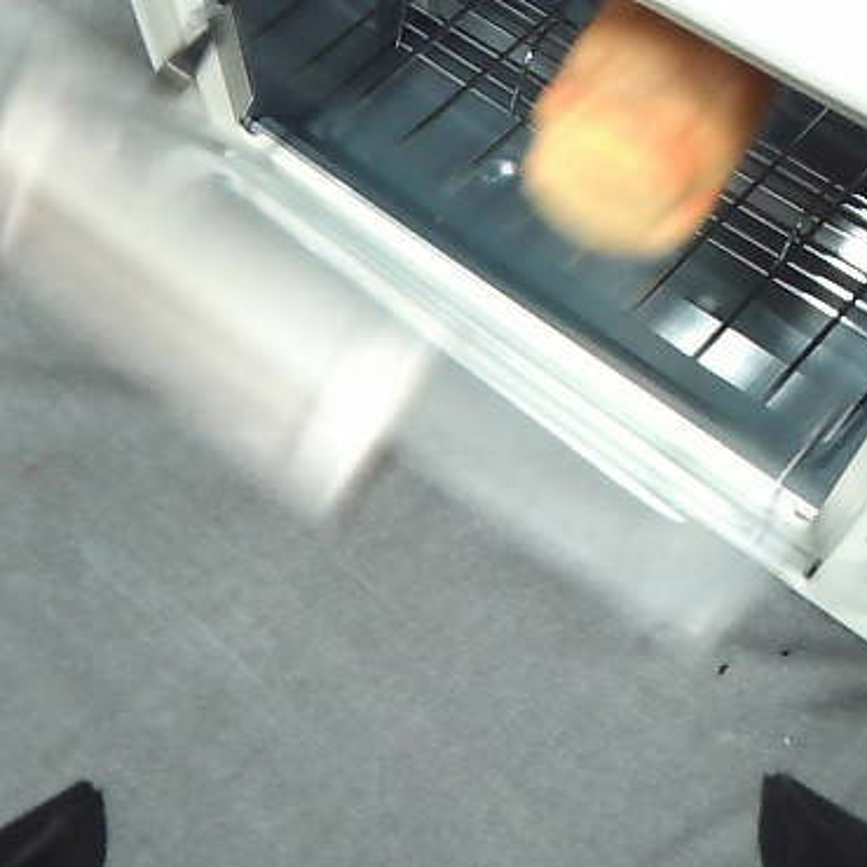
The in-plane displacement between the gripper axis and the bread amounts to 2 inches to the right and 3 inches up.
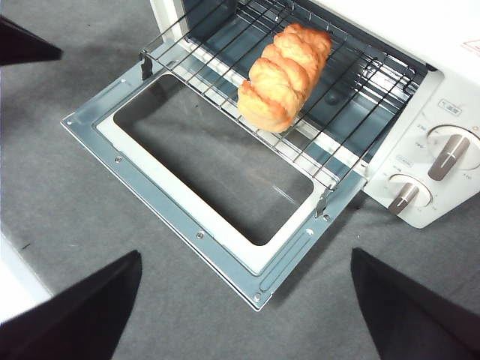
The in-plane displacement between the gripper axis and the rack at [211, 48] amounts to 2 inches to the left and 3 inches up.
